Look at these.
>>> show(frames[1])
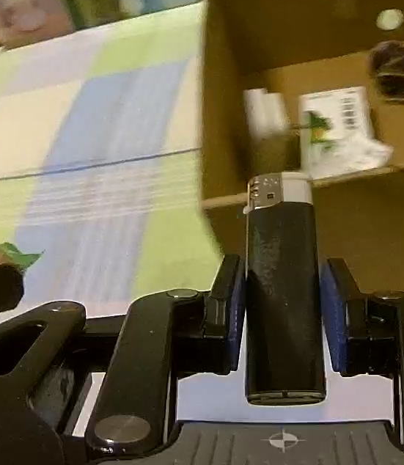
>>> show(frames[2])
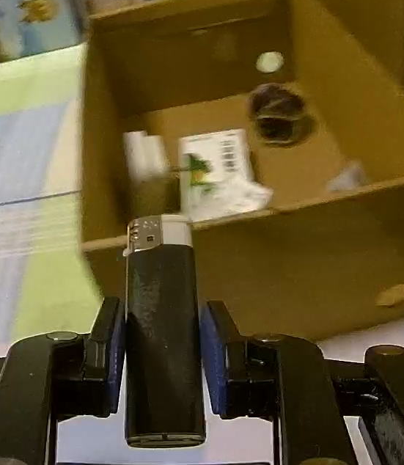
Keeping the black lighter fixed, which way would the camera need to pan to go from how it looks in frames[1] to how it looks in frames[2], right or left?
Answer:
right
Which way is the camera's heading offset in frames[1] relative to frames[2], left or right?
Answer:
left
